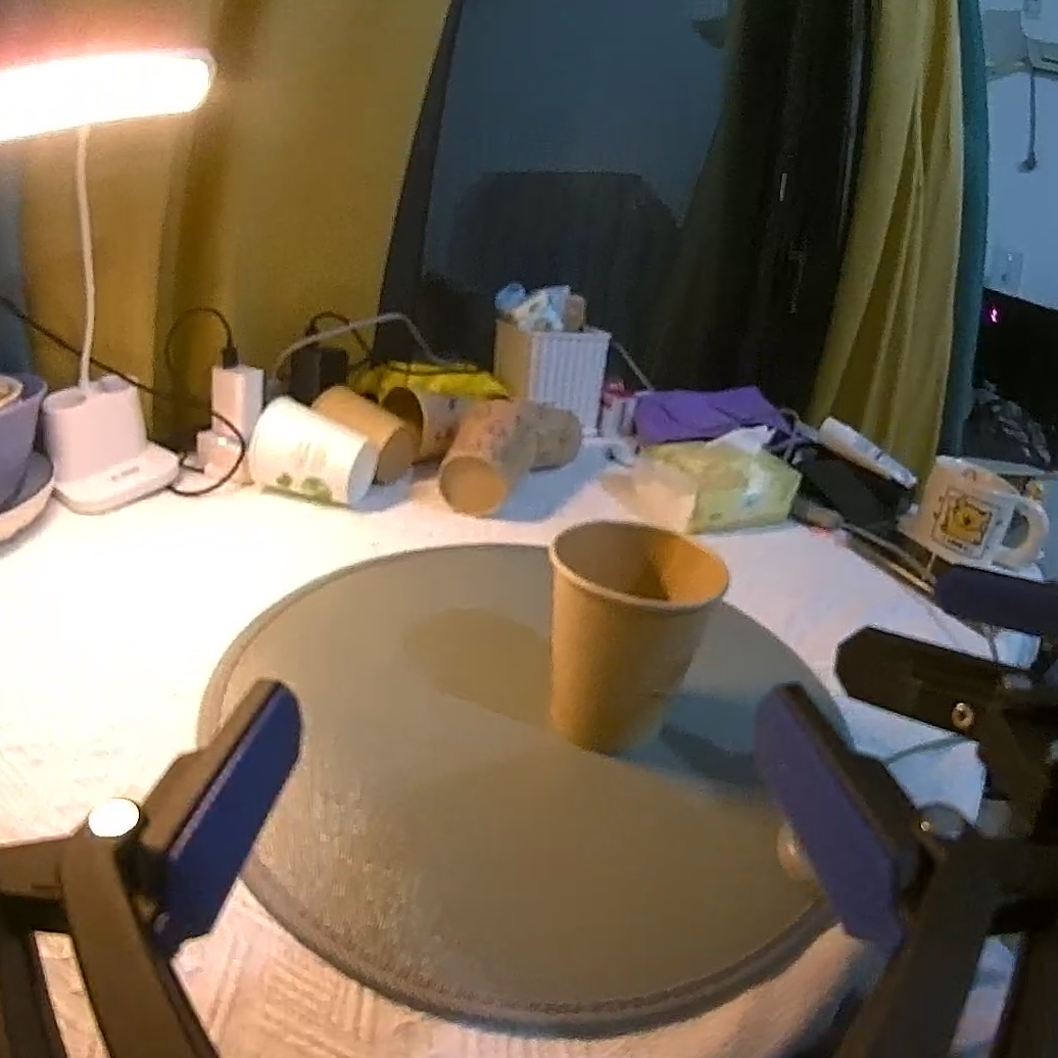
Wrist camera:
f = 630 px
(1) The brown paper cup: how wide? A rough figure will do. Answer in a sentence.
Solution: The estimated width of the brown paper cup is 6 cm.
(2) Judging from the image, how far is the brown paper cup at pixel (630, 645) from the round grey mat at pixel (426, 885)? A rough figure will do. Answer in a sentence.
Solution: distance from the brown paper cup to the round grey mat is roughly 11 cm
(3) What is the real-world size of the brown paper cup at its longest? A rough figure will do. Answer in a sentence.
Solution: The real-world length of the brown paper cup comes to approximately 10 cm.
